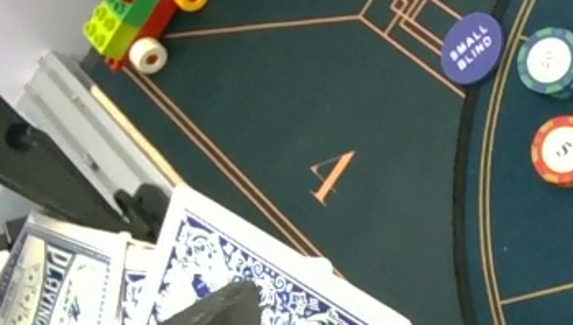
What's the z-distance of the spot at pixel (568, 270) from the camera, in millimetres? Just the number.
393

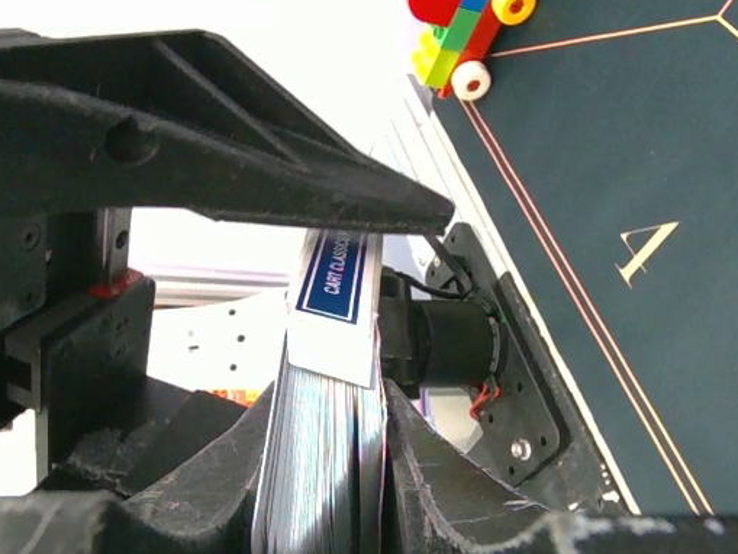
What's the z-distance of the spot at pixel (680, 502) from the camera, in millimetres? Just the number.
314

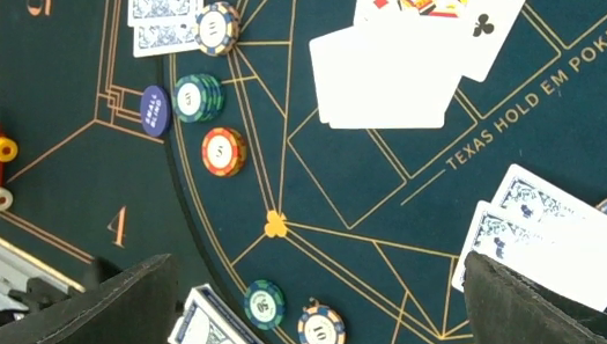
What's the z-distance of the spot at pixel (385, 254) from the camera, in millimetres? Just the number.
366

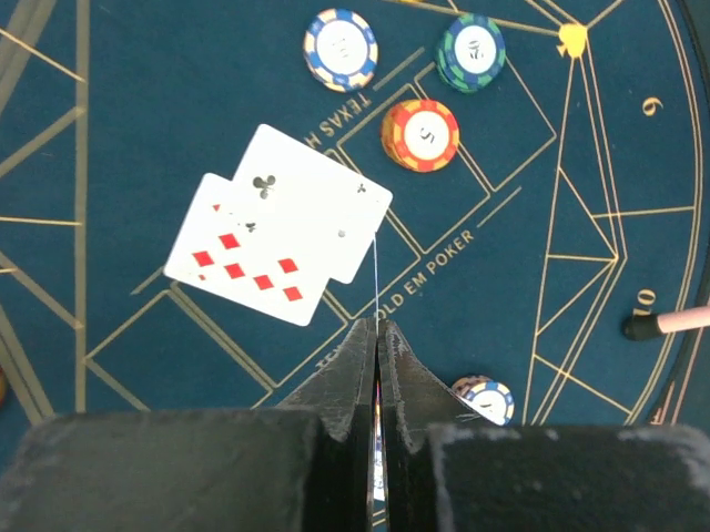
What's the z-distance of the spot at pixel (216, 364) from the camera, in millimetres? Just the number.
293

